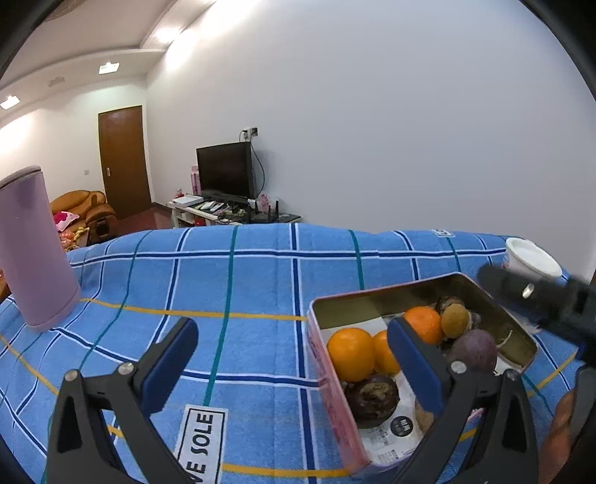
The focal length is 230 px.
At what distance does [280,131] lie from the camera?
1.441m

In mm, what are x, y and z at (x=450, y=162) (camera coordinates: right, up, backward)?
(772, 448, -847)

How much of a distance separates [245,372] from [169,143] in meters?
3.443

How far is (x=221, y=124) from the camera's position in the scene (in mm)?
1807

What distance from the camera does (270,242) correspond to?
0.288 m

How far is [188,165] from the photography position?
2436 mm

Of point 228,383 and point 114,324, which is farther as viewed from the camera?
point 114,324

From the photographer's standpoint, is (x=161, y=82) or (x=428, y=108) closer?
(x=428, y=108)

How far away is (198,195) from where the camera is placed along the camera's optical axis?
7.361 feet

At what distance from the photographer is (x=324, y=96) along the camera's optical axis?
1.136 metres

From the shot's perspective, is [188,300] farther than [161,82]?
No

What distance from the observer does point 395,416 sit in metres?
0.131

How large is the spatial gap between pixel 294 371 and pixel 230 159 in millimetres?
1798

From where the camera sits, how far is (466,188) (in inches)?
32.86

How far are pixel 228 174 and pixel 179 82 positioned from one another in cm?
182.6

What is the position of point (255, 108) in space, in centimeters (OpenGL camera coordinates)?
(-28.3, 114.2, -149.5)

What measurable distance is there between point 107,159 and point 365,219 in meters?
4.305

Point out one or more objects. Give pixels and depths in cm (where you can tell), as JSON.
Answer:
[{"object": "cloth label", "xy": [201, 443]}, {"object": "lilac tumbler", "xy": [32, 250]}, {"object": "pink metal tin", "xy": [325, 359], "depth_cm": 14.5}, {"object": "blue checked cloth", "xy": [231, 283], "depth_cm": 26.4}, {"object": "dark wrinkled fruit", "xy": [371, 397], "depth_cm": 12.6}, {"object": "purple passion fruit", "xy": [471, 350], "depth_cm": 12.7}]
